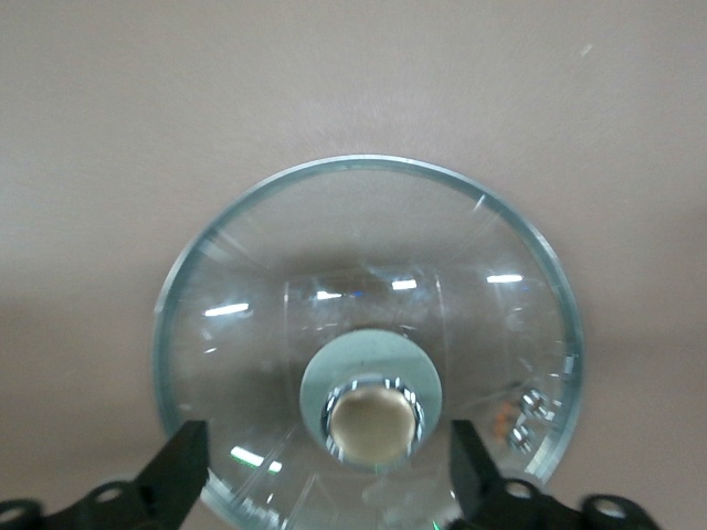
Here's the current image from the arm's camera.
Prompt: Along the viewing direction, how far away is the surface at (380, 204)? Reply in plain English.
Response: From the lens, the surface at (380, 204) is about 23.3 cm away.

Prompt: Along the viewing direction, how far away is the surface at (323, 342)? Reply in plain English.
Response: From the lens, the surface at (323, 342) is about 24.4 cm away.

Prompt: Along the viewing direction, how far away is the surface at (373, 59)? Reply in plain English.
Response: From the lens, the surface at (373, 59) is about 22.2 cm away.

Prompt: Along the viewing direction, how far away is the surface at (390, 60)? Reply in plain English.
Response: From the lens, the surface at (390, 60) is about 22.3 cm away.

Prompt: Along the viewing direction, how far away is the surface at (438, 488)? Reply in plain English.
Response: From the lens, the surface at (438, 488) is about 25.6 cm away.

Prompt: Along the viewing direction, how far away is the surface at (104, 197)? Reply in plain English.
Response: From the lens, the surface at (104, 197) is about 23.2 cm away.

